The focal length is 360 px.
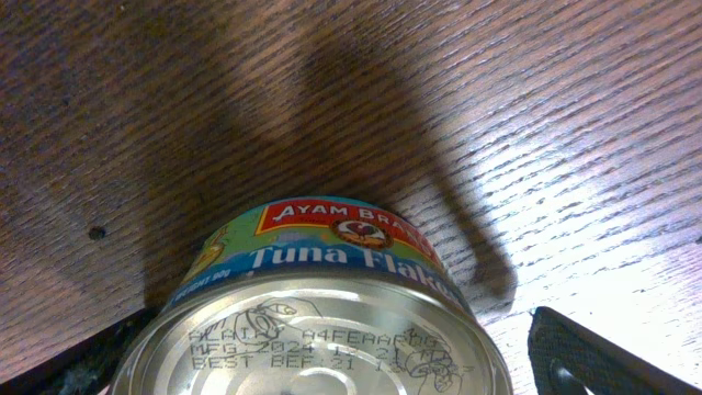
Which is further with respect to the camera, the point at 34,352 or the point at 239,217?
the point at 34,352

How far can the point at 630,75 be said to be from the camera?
0.08m

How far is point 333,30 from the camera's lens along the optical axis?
70 millimetres

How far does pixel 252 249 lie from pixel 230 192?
0.02m

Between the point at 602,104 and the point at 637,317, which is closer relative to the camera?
the point at 602,104

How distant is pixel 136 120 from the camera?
75 mm

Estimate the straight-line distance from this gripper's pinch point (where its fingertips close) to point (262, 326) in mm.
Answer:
40

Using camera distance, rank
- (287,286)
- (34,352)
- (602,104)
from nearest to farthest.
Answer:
1. (287,286)
2. (602,104)
3. (34,352)

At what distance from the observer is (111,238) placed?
8.7 cm

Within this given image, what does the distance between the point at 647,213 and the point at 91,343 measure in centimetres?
13.4

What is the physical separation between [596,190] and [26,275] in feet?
0.48

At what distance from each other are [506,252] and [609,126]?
0.04 m

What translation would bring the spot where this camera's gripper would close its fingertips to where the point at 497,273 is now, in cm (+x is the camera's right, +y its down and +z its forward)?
(4.1, -1.4, 0.3)

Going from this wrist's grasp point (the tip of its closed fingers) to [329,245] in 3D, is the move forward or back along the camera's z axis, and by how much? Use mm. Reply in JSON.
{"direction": "back", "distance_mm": 31}

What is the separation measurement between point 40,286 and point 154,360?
5.4cm

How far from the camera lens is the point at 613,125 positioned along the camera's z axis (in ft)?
0.27

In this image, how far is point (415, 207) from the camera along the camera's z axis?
0.288 ft

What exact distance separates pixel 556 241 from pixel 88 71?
0.12 meters

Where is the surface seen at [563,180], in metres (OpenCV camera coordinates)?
(0.053, -0.004, 0.087)

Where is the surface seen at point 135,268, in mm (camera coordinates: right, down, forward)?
(-54, 18, 90)

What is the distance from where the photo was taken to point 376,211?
80mm

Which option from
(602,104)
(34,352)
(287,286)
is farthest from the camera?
(34,352)

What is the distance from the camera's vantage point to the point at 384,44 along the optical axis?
0.236 feet

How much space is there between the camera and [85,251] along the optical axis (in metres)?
0.09

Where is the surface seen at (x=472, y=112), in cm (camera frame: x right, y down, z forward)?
(2.8, -1.9, 7.9)

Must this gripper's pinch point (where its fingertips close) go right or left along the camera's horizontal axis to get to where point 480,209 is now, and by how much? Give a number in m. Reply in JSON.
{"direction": "right", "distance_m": 0.033}

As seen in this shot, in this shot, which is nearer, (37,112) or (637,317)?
(37,112)
